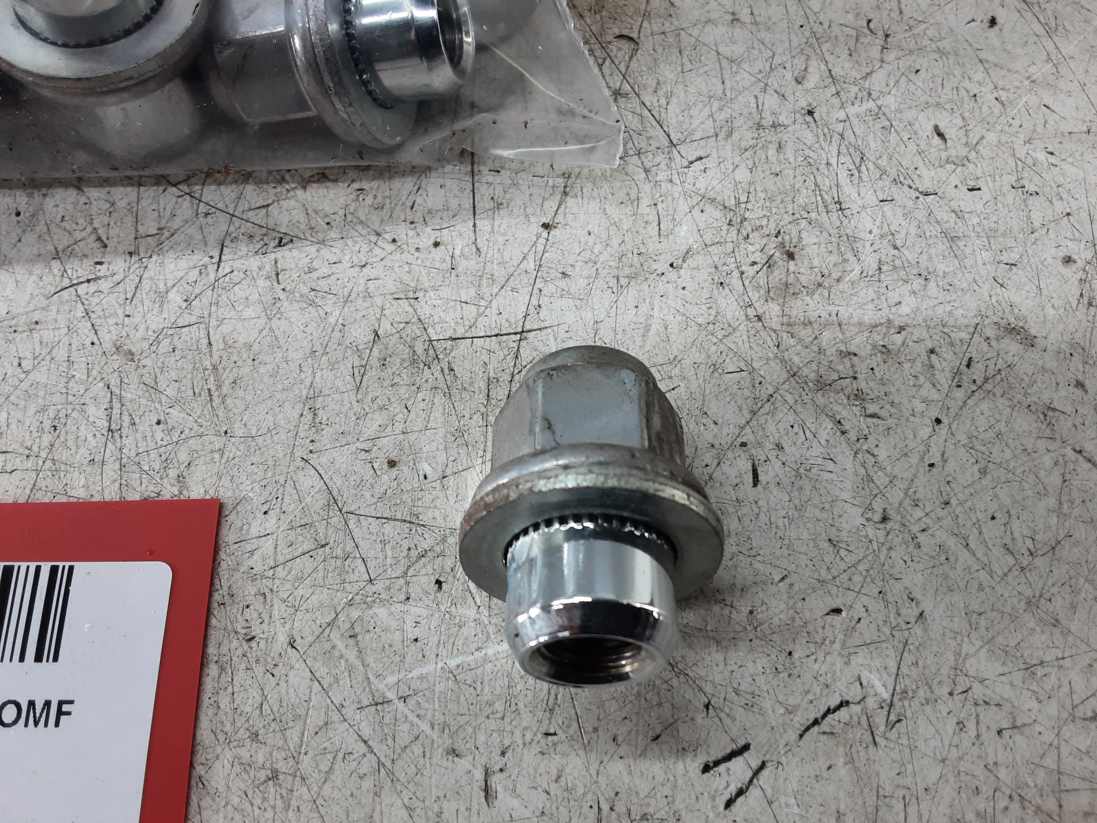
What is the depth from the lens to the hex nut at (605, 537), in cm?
10.3
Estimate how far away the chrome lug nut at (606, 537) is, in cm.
10.3
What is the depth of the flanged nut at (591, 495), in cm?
10.3
